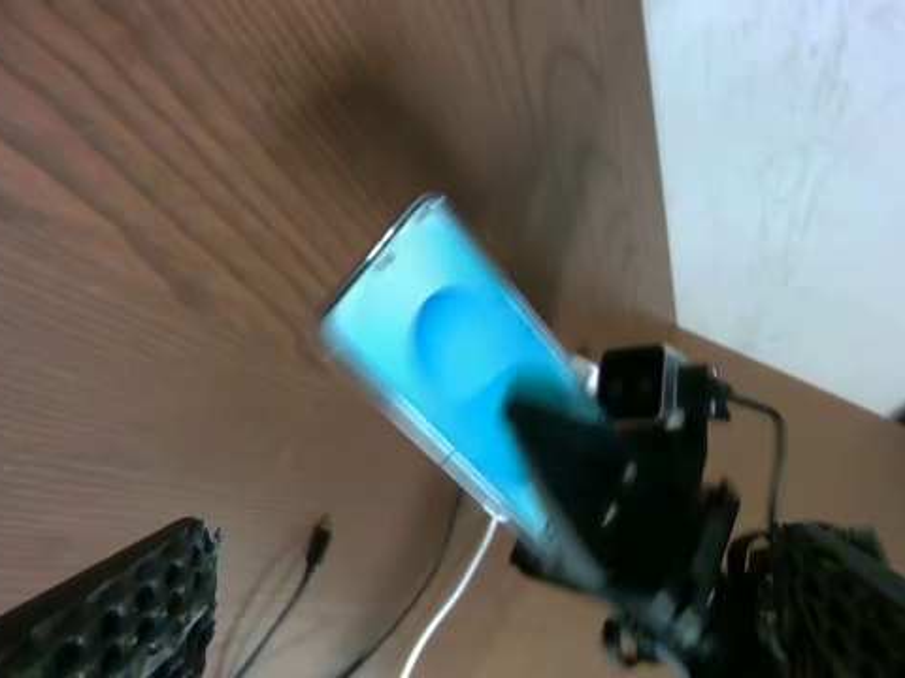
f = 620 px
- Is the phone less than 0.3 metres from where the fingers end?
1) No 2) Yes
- 2
